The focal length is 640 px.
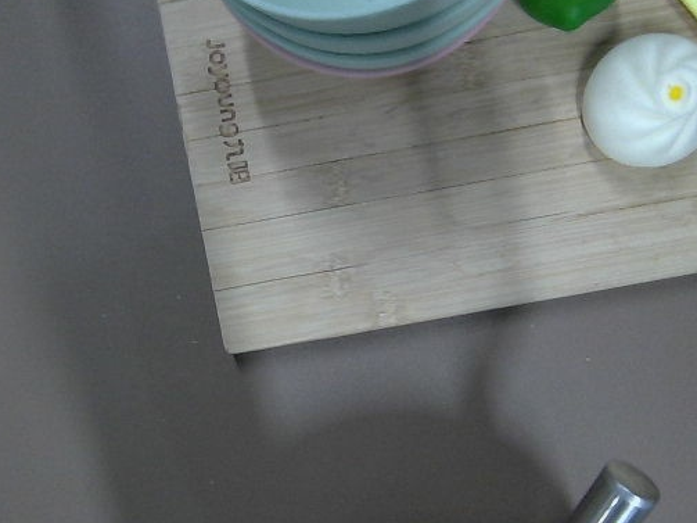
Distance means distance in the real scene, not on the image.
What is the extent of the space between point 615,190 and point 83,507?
1.069 ft

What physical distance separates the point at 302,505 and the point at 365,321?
0.11 meters

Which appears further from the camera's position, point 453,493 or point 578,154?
point 453,493

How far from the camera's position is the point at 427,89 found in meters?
0.31

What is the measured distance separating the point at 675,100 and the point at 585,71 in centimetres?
4.9

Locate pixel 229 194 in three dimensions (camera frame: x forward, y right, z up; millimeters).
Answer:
(319, -59, 33)

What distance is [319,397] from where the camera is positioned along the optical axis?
0.34 m

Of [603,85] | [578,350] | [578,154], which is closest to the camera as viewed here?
[603,85]

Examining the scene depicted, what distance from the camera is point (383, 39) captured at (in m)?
0.22

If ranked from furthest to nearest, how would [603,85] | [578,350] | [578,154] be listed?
[578,350] > [578,154] > [603,85]

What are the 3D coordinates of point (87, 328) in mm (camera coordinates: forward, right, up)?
(342, -139, -36)

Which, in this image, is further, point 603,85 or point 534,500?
point 534,500

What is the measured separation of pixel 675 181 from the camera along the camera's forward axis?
1.037 feet

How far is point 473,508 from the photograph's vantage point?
0.34m

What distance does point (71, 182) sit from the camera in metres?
0.34

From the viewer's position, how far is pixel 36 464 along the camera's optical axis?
347 mm

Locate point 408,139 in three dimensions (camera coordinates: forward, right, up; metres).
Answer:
(0.315, 0.029, 0.060)

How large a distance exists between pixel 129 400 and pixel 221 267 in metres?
0.09

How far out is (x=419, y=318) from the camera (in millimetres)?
323

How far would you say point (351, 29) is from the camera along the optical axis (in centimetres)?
20.9

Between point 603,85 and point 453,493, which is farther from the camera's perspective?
point 453,493

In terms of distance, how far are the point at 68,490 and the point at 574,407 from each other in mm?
277

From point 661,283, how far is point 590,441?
0.09 meters
